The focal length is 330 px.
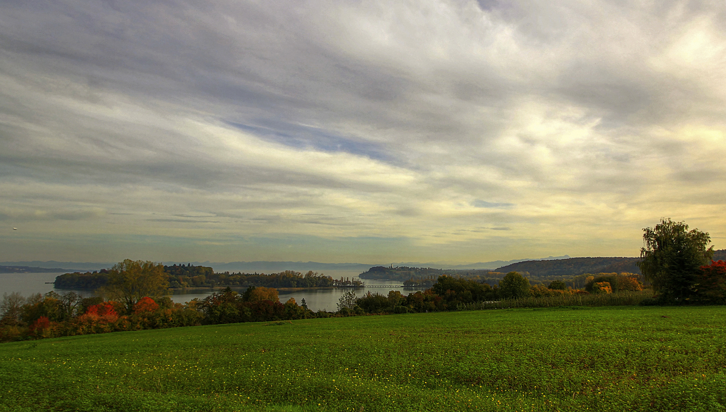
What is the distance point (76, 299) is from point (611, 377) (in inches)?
2582

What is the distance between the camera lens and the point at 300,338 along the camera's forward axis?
17734 millimetres

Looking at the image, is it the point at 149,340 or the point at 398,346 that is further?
the point at 149,340

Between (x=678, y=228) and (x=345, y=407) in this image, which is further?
(x=678, y=228)

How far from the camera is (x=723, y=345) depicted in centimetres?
1097

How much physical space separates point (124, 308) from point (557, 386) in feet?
170

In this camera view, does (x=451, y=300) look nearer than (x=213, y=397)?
No

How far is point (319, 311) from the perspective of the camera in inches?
1703

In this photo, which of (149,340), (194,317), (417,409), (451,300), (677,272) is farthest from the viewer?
(451,300)

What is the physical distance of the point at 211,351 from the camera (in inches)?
600

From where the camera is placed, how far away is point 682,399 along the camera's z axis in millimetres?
7555

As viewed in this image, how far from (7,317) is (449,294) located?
59195 mm

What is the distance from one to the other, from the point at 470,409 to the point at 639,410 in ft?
12.0

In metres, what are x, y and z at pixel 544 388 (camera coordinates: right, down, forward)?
(4.91, 4.93, 8.88)

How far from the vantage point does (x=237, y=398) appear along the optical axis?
8930 millimetres

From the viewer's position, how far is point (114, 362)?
13336mm

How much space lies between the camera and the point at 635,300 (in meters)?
32.6

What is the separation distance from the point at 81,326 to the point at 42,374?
26.4 metres

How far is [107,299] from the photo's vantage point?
4962 centimetres

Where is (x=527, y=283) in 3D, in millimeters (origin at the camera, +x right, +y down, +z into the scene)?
(27019, 12728, 53719)

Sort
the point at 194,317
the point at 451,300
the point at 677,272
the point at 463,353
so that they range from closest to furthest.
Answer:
the point at 463,353
the point at 677,272
the point at 194,317
the point at 451,300

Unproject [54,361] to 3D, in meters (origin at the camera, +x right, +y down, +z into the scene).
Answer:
(-12.77, 6.44, 13.54)

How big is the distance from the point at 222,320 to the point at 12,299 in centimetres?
3782
